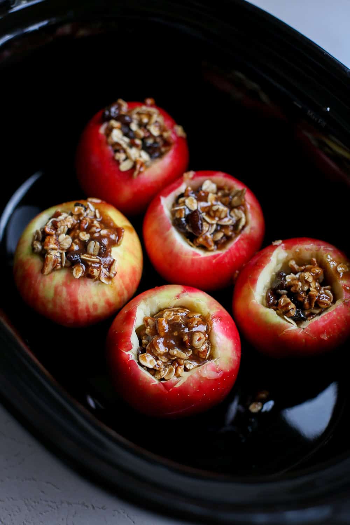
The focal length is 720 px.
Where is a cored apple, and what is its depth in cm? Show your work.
Pixel: (173, 351)
Edges: (109, 358), (239, 344)
Apparent size = sqrt((239 - 109)^2 + (358 - 344)^2) = 131 px
Physical size ≈ 7.7 cm
Depth = focal length * physical size / apparent size = 720 * 7.7 / 131 = 42.3 cm
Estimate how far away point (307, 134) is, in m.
0.46
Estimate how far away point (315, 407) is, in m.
0.45
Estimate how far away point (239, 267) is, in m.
0.48
